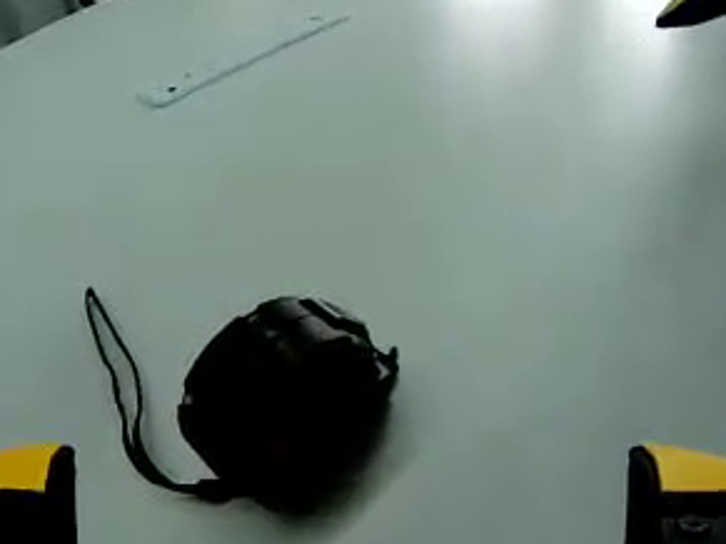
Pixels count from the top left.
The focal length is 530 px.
Query: Is pixel [248, 38] in excess of 50 centimeters from the lens? True or false?
Result: true
Query: i need the depth for pixel [629, 138]
Use cm. Reply in plain English.
Result: The depth is 42.0 centimeters.
Query: Which has the larger depth value, pixel [295, 108] or pixel [78, 390]? Reply in plain English.
Result: It's pixel [295, 108].
